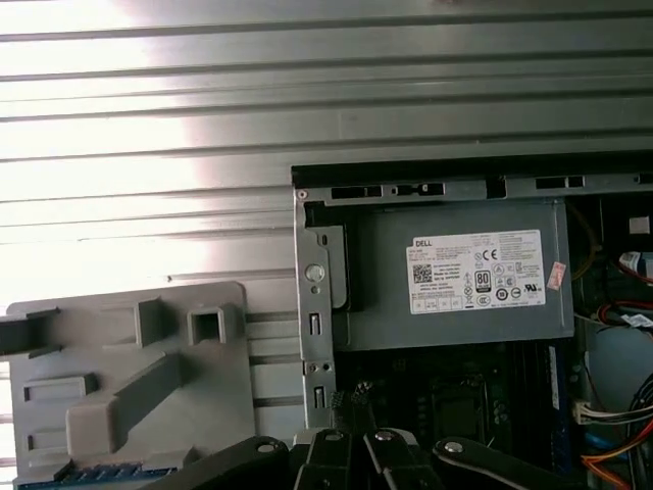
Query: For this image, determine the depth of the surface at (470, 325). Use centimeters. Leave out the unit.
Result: 22.5
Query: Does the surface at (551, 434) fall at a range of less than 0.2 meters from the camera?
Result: No
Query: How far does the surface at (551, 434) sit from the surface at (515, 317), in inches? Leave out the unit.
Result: 8.0
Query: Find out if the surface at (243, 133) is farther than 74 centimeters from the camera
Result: No
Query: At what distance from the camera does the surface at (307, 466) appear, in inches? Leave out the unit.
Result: 3.8
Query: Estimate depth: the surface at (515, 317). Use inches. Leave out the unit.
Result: 8.9
